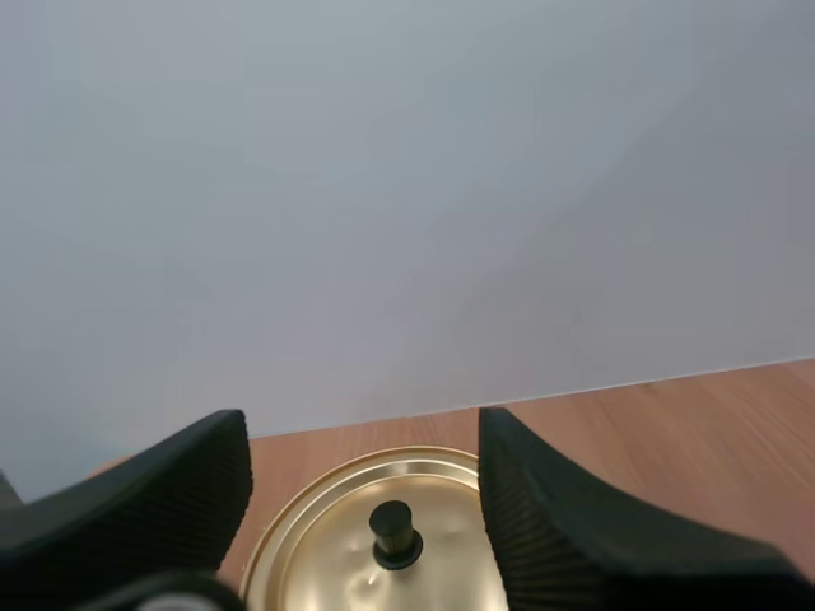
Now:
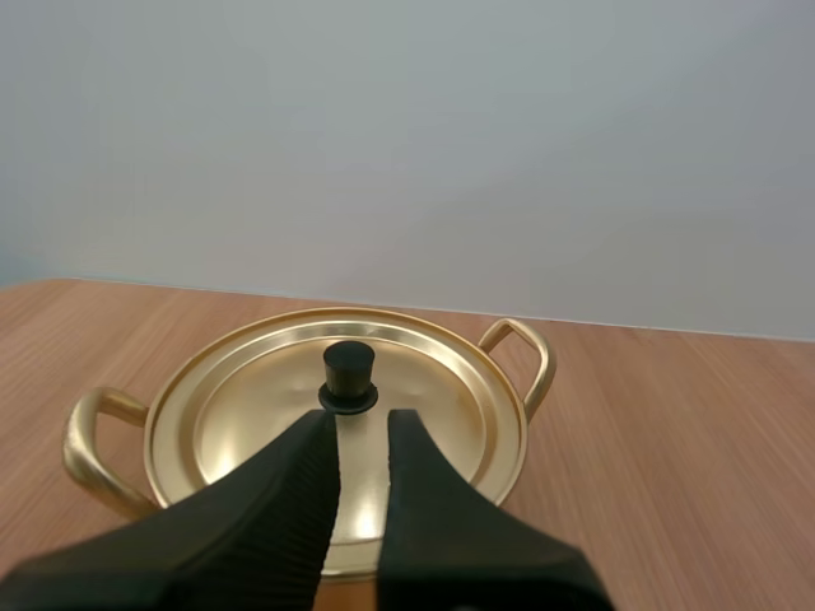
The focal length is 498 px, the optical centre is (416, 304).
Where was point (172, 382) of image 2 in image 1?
[250, 567]
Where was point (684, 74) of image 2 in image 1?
[626, 166]
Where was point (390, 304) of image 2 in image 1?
[421, 413]
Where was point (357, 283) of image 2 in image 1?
[387, 402]
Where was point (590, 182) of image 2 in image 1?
[571, 271]
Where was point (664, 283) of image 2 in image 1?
[666, 337]
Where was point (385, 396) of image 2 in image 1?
[428, 540]
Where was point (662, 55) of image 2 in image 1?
[602, 156]
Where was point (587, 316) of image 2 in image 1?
[604, 382]
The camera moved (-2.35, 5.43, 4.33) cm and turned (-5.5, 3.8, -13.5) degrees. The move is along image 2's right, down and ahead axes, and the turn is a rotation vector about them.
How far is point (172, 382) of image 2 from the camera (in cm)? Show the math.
Same point in image 1: (250, 567)
Lens distortion: small
With the camera's turn undone = (250, 567) rotated by (5.5, -3.8, 13.5) degrees = (169, 467)
Disparity in y = 467 - 382 = 85 px
Pixels from centre = 467 - 304 = 163 px
Depth = (focal length * move down - pixels from centre * move ahead) / disparity = (498 * 5.43 - 163 * 4.33) / 85 = (2704.14 - 705.79) / 85 = 1998.35 / 85 = 23.5 cm
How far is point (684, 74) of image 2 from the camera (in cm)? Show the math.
Same point in image 1: (626, 166)
Lens distortion: small
With the camera's turn undone = (626, 166) rotated by (5.5, -3.8, 13.5) degrees = (625, 168)
Disparity in y = 168 - 74 = 94 px
Pixels from centre = 168 - 304 = -136 px
Depth = (focal length * move down - pixels from centre * move ahead) / disparity = (498 * 5.43 - (-136) * 4.33) / 94 = (2704.14 - (-588.88)) / 94 = 3293.02 / 94 = 35.0 cm
